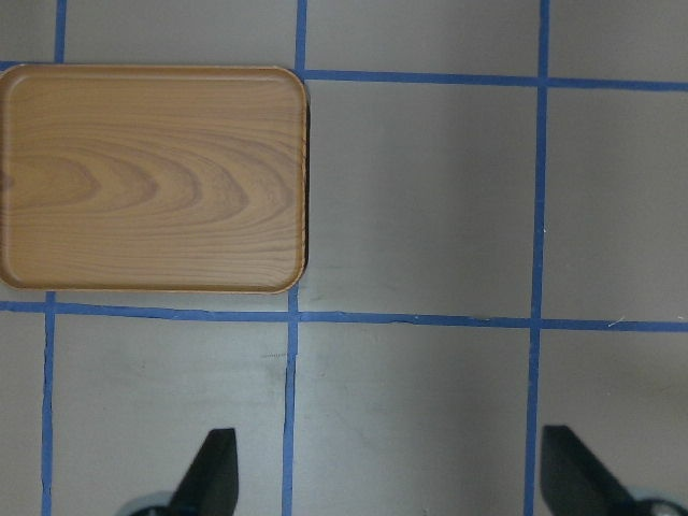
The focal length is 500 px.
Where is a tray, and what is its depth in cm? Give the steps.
Position in the image: (152, 177)
Edges: (153, 290), (155, 67)
Size in pixels = √((155 - 153)² + (290 - 67)²) = 223 px
Real size ≈ 22.3 cm
Distance from the camera = focal length × real size / size in pixels = 500 × 22.3 / 223 = 50.0 cm
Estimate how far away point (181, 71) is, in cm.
49.4
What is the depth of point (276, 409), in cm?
50.0
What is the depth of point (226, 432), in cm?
14.5
